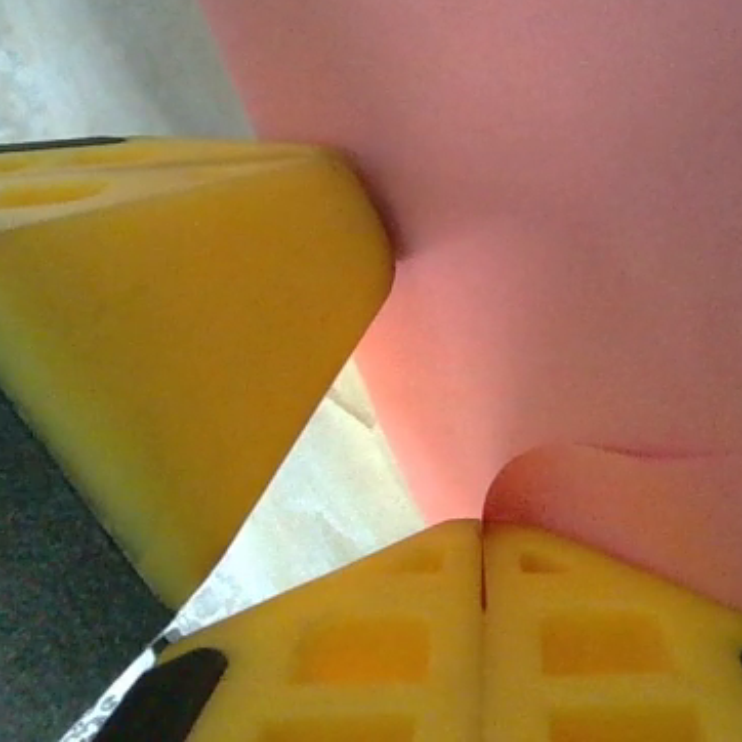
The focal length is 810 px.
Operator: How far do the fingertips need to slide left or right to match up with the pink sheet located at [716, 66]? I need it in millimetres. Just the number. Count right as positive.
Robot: 14
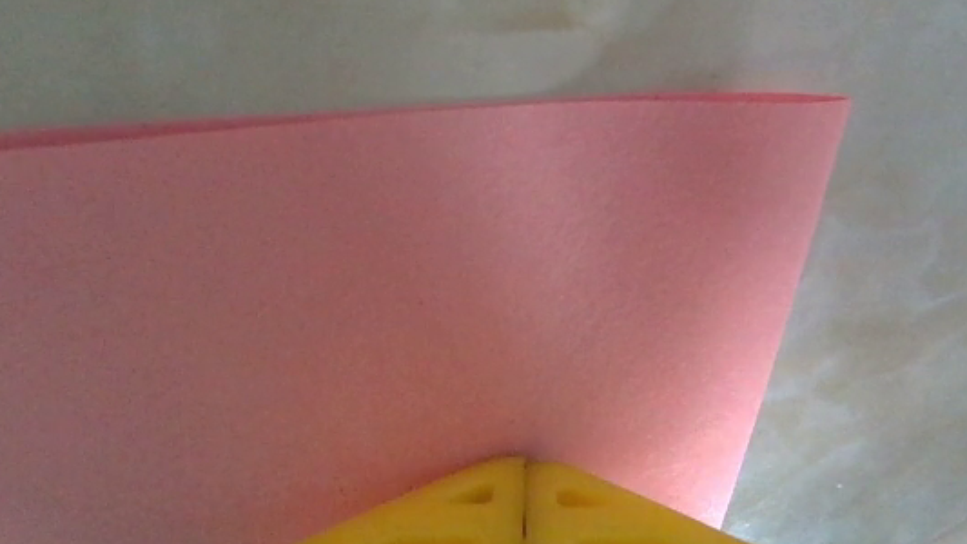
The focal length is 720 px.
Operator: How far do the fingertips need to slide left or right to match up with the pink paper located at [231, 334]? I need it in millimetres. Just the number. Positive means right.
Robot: -27
